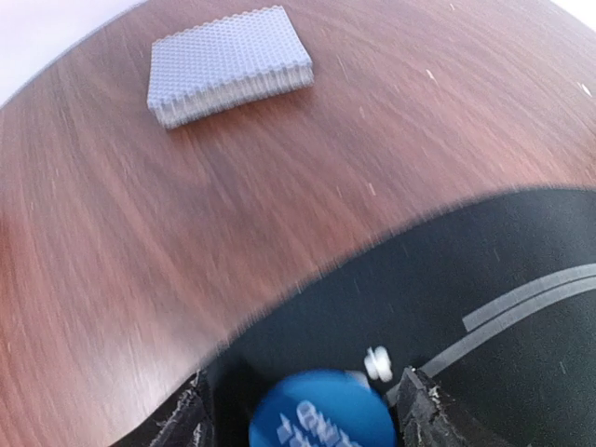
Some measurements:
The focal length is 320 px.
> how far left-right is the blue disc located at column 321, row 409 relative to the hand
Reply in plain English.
Looks like 0.5 centimetres right.
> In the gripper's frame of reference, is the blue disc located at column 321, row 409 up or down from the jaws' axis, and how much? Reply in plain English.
You need 0.6 centimetres down.
